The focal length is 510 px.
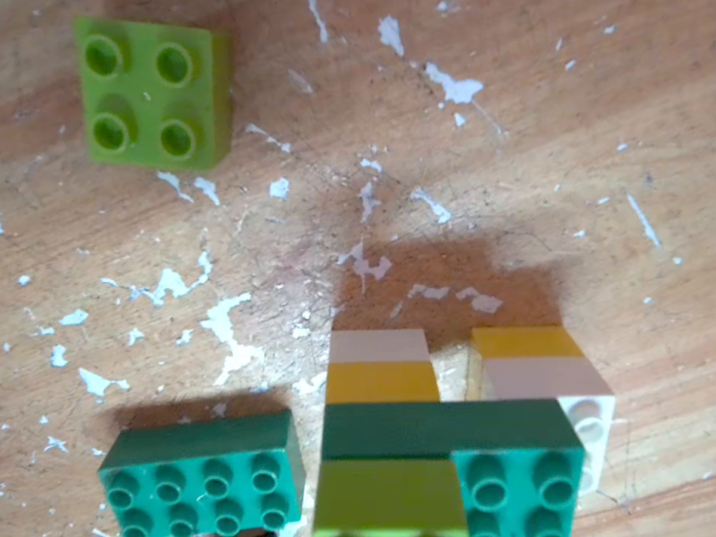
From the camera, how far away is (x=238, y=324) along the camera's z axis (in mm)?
171

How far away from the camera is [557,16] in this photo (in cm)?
13.9

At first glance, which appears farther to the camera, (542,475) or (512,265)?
(512,265)

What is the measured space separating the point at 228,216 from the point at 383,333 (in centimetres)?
6.1

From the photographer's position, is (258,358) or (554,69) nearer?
(554,69)

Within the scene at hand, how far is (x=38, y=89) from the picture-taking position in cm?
14.4

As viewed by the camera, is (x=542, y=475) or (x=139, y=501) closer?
(x=542, y=475)

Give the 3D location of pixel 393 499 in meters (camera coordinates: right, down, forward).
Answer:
(0.008, 0.047, 0.109)

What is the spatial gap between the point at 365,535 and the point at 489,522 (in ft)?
0.13

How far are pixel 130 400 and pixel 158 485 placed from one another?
0.105 feet

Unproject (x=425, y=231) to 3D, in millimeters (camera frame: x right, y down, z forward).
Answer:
(21, -11, 160)

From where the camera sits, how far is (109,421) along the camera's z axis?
0.18 meters

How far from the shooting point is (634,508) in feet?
0.66

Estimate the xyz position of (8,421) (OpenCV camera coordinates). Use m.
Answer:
(-0.126, 0.052, 0.183)

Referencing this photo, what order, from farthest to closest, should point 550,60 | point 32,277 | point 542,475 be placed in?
point 32,277, point 550,60, point 542,475

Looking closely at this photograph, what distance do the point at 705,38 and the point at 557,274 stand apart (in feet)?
0.24

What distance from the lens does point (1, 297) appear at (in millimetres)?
166

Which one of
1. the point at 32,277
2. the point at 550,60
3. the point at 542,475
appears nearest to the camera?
the point at 542,475

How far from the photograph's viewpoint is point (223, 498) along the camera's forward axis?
174 mm

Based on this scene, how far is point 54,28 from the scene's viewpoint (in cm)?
13.9

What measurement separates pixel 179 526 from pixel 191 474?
0.02 m

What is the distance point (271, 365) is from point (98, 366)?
0.196ft

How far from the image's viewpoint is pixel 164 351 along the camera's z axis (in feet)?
0.57
